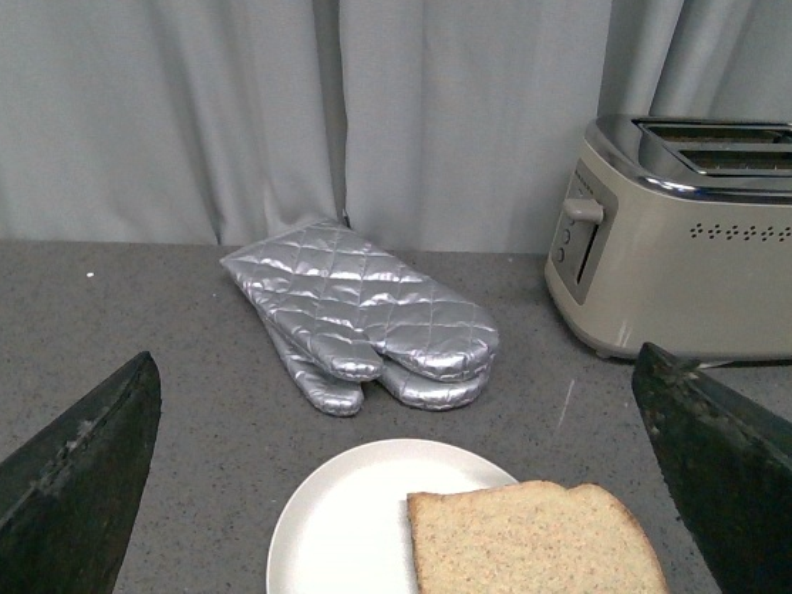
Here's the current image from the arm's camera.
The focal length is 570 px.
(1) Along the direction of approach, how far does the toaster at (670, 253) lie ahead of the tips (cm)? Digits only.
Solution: 31.3
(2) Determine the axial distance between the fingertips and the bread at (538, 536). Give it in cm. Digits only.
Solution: 14.2
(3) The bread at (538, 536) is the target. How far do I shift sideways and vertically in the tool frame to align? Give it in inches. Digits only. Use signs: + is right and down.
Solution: [+4.6, +10.3]
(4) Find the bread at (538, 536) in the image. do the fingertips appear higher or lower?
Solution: higher
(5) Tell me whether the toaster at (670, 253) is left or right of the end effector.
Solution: right
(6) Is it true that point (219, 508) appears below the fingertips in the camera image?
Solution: yes
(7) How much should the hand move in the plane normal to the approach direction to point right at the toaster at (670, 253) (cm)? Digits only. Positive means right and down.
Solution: [+25.7, +15.3]
